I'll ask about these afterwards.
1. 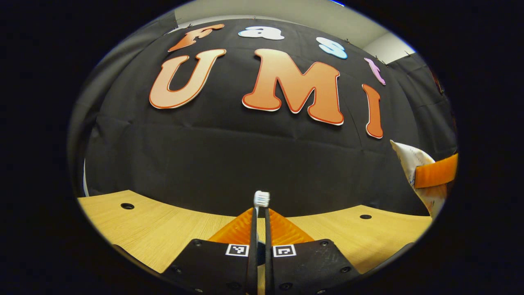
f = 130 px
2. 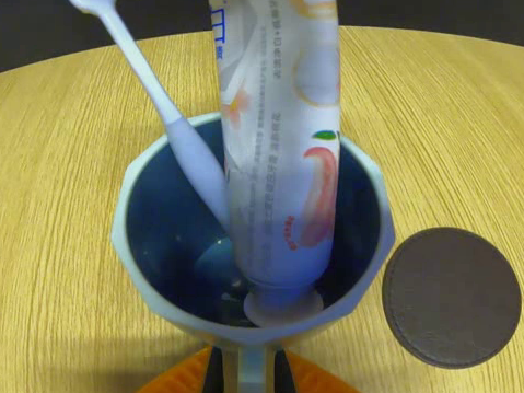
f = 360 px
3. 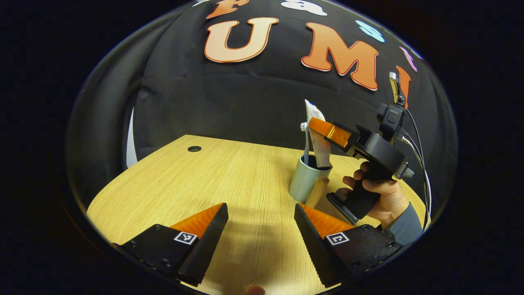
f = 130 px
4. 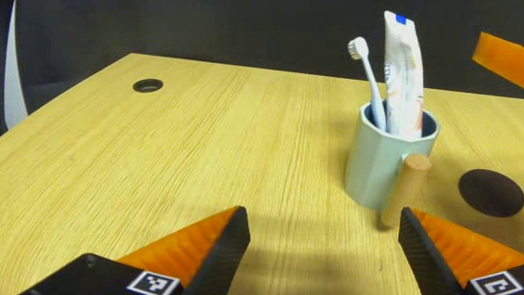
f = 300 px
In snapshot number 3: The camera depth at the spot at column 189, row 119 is 567 mm.
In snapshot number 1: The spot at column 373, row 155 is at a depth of 505 mm.
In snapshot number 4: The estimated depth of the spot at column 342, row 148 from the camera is 380 mm.
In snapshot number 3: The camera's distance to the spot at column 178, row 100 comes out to 514 mm.
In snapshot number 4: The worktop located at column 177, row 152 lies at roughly 366 mm from the camera.
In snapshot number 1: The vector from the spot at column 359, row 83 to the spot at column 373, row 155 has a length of 453 mm.
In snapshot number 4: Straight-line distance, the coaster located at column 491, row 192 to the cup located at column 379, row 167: 182 mm.
